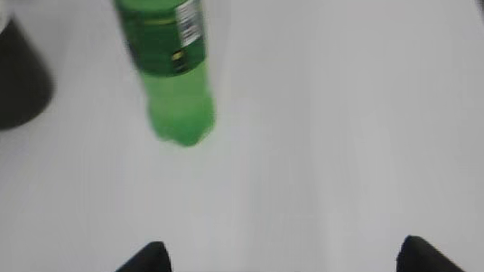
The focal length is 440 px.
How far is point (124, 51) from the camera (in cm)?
47.5
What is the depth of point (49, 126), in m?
0.422
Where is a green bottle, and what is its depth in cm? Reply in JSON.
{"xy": [159, 13], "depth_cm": 28.2}
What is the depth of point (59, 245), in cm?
36.2
